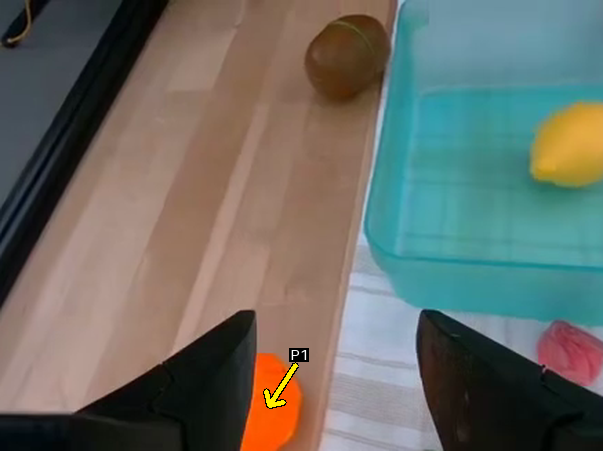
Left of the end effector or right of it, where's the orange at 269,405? left
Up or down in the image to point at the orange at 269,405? down
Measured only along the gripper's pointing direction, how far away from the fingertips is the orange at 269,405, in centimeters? 7.0
